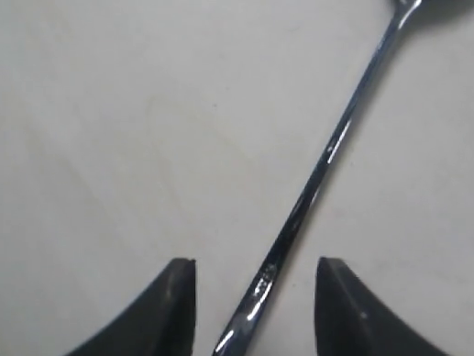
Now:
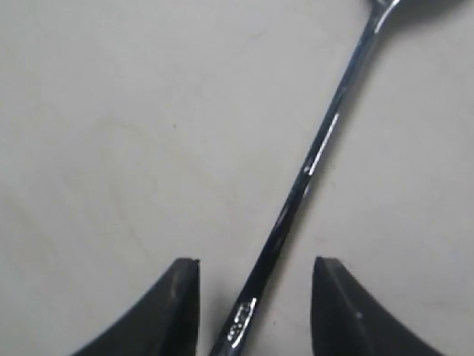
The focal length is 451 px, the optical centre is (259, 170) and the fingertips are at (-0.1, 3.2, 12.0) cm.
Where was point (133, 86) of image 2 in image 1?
[180, 67]
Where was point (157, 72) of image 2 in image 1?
[201, 56]
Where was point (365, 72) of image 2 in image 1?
[385, 65]
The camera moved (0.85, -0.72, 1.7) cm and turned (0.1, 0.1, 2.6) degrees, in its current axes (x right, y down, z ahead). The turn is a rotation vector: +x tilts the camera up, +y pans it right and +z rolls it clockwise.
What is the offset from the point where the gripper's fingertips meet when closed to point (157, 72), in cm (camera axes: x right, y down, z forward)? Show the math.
Same point in image 1: (201, 56)
Lens distortion: small
With the camera's turn undone = (201, 56) rotated by (-0.1, -0.1, -2.6) degrees = (195, 60)
Shift in x = 195 - 157 = 38 px
Pixels from centre = 195 - 259 = -64 px
Depth = (focal length · move right - pixels from centre · move ahead) / shift = (451 · 0.85 - (-64) · 1.7) / 38 = (383.35 - (-108.8)) / 38 = 492.15 / 38 = 13.0 cm
Right of the camera = (x - centre x) · depth / focal length = (157 - 259) · 13.0 / 451 = -2.9 cm
Down from the camera = (y - centre y) · depth / focal length = (72 - 170) · 13.0 / 451 = -2.8 cm
From the fingertips = (right, down, depth) - fingertips = (-2.9, -2.8, 13.0) - (-0.1, 3.2, 12.0) = (-2.8, -6.0, 1.0) cm
Between the fingers? no
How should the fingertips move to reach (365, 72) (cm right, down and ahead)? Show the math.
Same point in image 1: (385, 65)
Lens distortion: small
With the camera's turn undone = (385, 65) rotated by (-0.1, -0.1, -2.6) degrees = (379, 60)
Shift in x = 379 - 365 = 14 px
Pixels from centre = 379 - 259 = 120 px
Depth = (focal length · move right - pixels from centre · move ahead) / shift = (451 · 0.85 - 120 · 1.7) / 14 = (383.35 - 204) / 14 = 179.35 / 14 = 12.8 cm
Right of the camera = (x - centre x) · depth / focal length = (365 - 259) · 12.8 / 451 = 3.0 cm
Down from the camera = (y - centre y) · depth / focal length = (72 - 170) · 12.8 / 451 = -2.8 cm
From the fingertips = (right, down, depth) - fingertips = (3.0, -2.8, 12.8) - (-0.1, 3.2, 12.0) = (3.1, -6.0, 0.8) cm
Between the fingers? no
